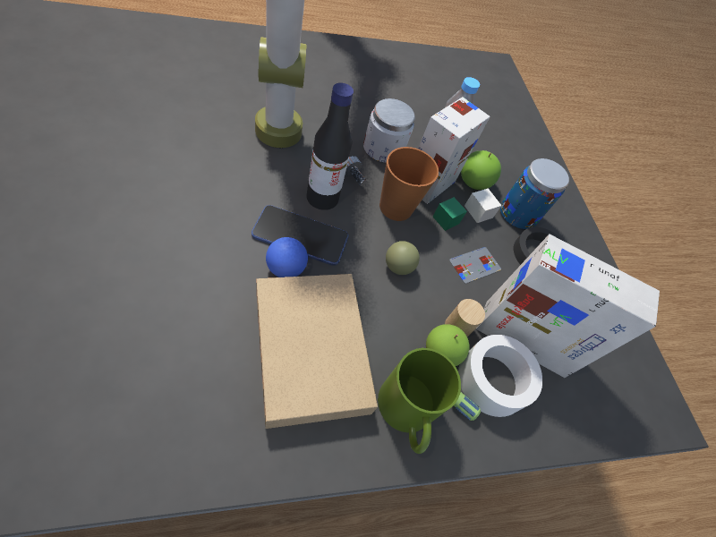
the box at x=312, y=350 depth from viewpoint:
61.6 cm
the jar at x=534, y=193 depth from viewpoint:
79.6 cm
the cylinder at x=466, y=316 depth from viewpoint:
67.5 cm
